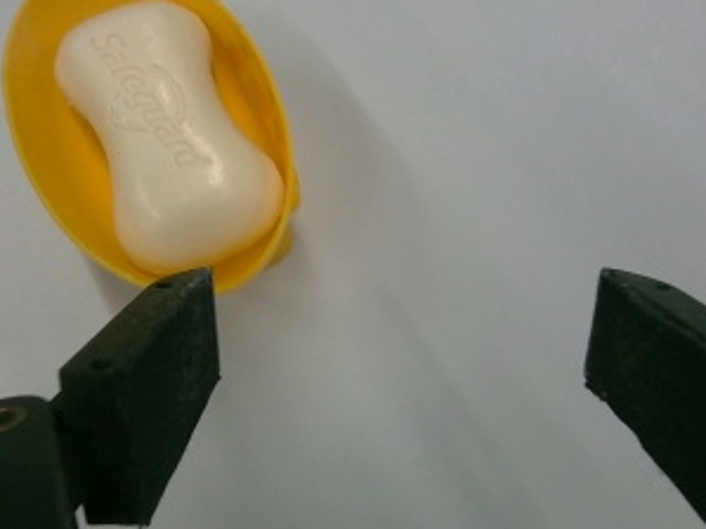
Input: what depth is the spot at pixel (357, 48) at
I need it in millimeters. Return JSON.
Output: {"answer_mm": 232}
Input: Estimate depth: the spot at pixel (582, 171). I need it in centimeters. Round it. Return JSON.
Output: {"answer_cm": 21}
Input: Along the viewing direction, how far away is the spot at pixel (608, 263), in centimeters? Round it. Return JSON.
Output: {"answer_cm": 20}
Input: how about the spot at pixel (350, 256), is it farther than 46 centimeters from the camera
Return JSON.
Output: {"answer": false}
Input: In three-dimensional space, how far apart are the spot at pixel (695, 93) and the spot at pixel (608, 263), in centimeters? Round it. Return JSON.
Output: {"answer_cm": 10}
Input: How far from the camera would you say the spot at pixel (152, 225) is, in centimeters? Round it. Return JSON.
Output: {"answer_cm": 14}
